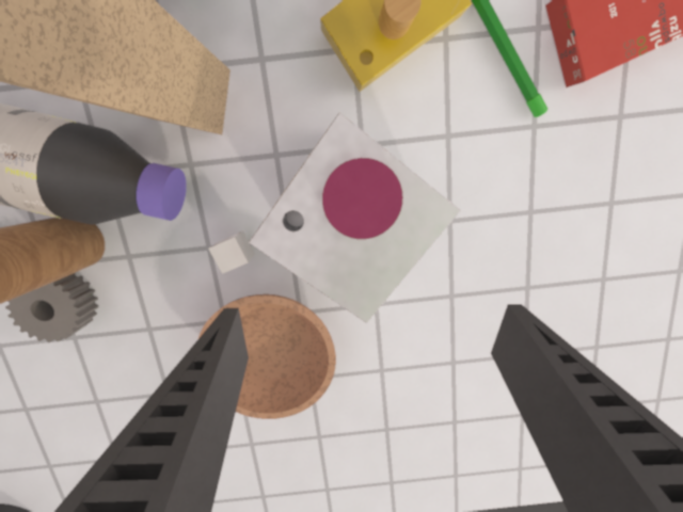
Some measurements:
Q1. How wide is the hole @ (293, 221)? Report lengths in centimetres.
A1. 1

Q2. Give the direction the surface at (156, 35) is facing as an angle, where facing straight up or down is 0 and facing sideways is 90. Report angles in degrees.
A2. 90

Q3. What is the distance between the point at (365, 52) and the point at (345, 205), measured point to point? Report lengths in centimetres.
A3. 10

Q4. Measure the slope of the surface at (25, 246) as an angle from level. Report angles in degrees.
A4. 90

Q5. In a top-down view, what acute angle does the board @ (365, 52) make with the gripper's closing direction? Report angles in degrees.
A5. 35

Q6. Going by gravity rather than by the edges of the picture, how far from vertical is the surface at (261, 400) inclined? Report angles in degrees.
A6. 27

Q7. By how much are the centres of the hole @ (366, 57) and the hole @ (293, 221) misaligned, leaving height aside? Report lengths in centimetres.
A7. 9

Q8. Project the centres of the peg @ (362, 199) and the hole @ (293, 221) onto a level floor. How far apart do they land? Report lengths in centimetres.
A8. 3

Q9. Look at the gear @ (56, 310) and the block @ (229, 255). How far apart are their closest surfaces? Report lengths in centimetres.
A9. 9

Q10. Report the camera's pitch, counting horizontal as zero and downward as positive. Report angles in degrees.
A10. 75

